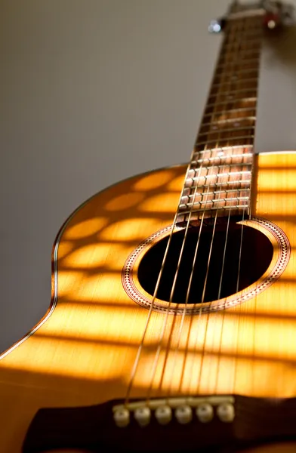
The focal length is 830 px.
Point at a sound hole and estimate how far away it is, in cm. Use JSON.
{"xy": [215, 272], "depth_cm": 65.5}
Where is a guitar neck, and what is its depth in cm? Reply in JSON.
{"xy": [226, 129], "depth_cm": 73.4}
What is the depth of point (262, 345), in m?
0.53
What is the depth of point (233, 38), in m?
0.89
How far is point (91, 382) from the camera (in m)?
0.52
